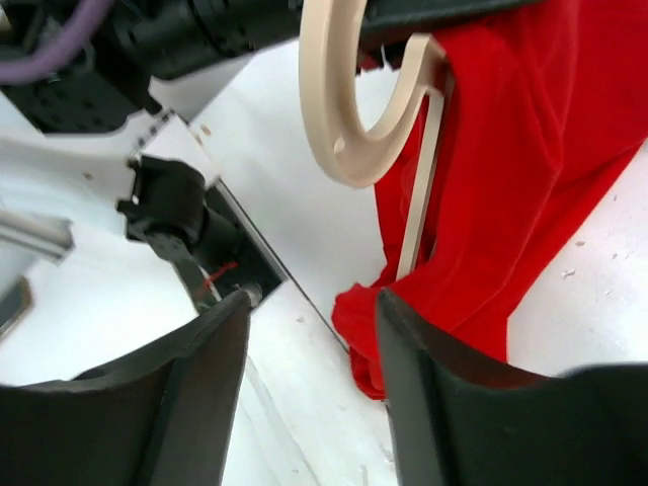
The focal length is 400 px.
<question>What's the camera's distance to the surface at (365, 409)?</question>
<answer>35 cm from the camera.</answer>
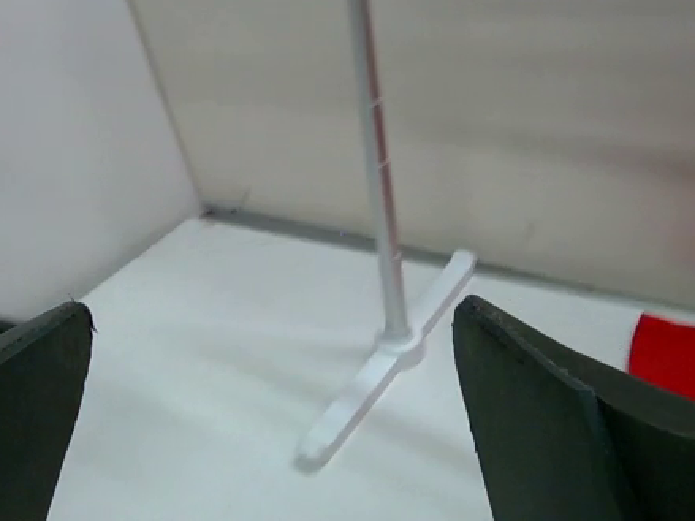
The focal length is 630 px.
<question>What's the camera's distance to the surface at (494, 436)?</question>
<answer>12 cm from the camera.</answer>
